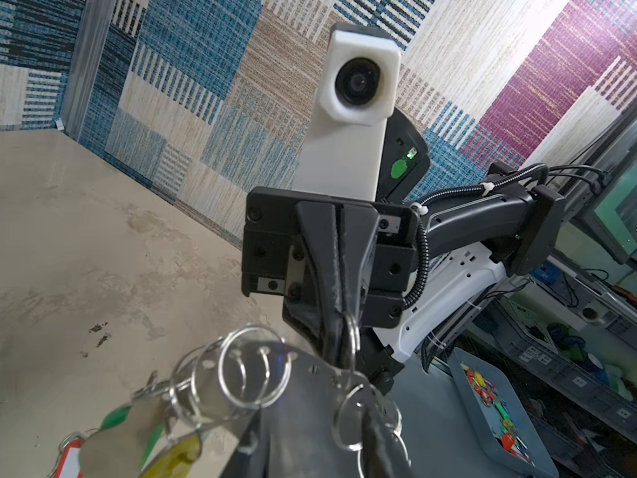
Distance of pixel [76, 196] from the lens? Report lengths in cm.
about 56.7 centimeters
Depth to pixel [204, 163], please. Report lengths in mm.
about 756 millimeters
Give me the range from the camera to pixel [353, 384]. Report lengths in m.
about 0.096 meters
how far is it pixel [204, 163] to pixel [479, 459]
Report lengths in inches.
about 33.7 inches
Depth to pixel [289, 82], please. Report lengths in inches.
about 26.5 inches
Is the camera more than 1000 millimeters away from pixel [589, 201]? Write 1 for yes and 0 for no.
0
